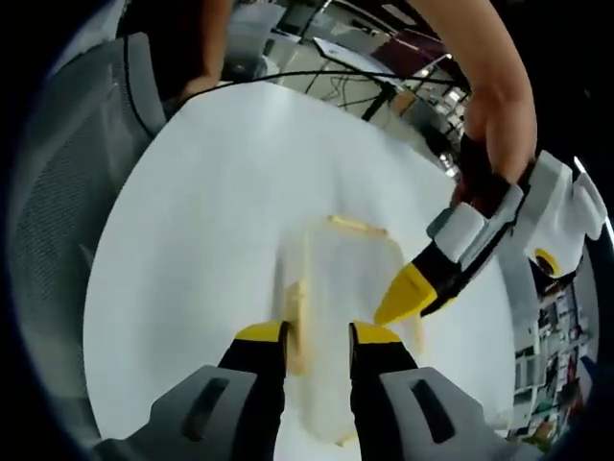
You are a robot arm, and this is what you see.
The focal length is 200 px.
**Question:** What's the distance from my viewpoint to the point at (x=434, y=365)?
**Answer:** ~8.6 in

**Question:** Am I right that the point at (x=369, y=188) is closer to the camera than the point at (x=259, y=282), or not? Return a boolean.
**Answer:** false

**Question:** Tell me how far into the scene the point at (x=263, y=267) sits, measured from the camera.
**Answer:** ~7.5 in

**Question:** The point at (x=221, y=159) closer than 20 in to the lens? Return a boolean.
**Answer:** true

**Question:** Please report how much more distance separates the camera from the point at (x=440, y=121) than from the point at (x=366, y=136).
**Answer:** ~127.1 in

